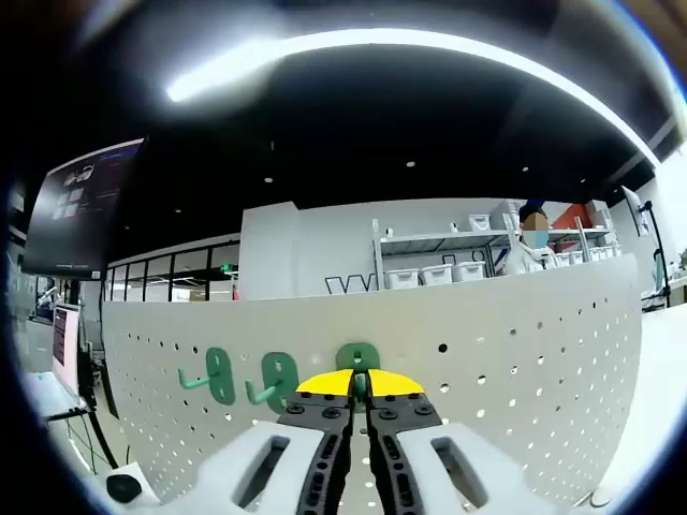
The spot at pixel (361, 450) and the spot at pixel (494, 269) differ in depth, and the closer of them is the spot at pixel (361, 450).
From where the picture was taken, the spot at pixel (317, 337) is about 5.1in away.
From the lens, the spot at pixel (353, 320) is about 5.1in away.
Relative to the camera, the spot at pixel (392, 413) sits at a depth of 2.6in.
